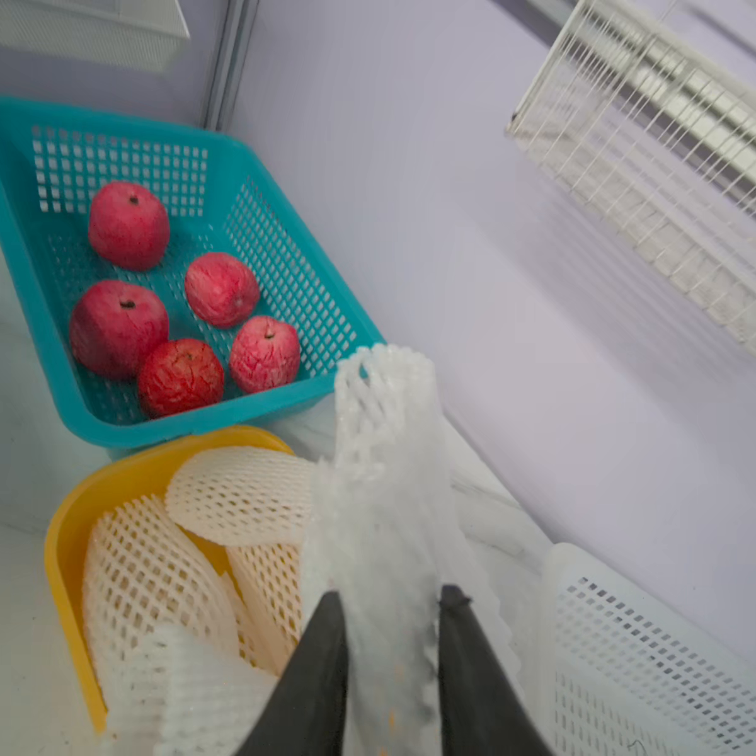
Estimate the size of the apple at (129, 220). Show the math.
Actual span ≈ 7.8 cm
Edges: (115, 264), (141, 186)
Span in pixels = √((141 - 115)² + (264 - 186)²) = 82 px
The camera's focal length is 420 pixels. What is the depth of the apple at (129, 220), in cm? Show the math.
Distance = focal length × actual span / span in pixels = 420 × 7.8 / 82 = 40.0 cm
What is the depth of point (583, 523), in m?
0.52
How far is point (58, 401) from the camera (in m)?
0.24
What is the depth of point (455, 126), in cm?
48.0
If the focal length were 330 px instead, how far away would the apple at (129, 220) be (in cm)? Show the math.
Distance = focal length × actual span / span in pixels = 330 × 7.8 / 82 = 31.4 cm
